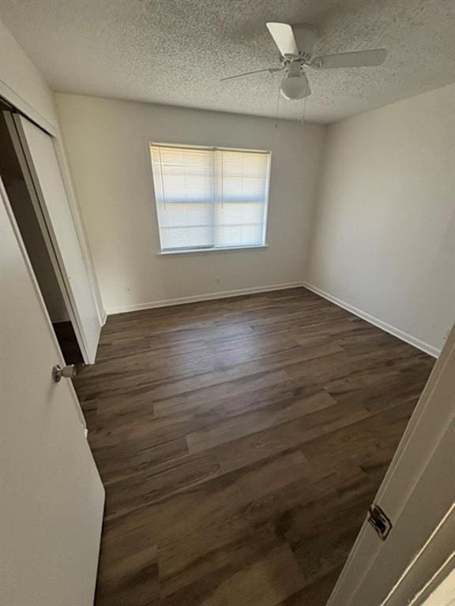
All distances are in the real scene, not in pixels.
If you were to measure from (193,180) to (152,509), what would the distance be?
3.32 m

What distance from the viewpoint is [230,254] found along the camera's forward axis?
3762mm

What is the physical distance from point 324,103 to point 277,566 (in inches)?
151

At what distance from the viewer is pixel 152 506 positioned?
1.32 m

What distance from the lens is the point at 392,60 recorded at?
1799 millimetres

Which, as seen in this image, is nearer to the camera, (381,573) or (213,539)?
(381,573)

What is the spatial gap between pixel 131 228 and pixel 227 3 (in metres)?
2.29

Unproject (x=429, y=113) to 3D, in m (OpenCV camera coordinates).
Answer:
(1.95, -1.83, 2.36)

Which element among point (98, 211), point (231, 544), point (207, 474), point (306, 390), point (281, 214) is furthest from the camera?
point (281, 214)

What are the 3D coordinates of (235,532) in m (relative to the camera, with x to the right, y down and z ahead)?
(0.04, 1.15, 1.22)

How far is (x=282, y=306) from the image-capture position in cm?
365

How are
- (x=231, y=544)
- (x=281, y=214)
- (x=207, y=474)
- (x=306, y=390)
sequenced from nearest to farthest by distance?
(x=231, y=544) → (x=207, y=474) → (x=306, y=390) → (x=281, y=214)

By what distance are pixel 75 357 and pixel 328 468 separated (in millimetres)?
2440

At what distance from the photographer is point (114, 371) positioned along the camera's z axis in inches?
91.6

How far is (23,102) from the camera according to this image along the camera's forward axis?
63.7 inches

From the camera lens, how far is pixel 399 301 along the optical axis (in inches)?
114

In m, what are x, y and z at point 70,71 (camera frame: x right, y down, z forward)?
(-1.29, -1.90, 2.00)

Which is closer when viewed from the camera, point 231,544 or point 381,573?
point 381,573

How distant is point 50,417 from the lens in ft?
2.77

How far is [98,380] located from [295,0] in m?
2.90

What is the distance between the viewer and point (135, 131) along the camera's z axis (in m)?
2.77

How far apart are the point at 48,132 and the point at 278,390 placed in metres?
2.99

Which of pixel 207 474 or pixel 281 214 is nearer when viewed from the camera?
pixel 207 474
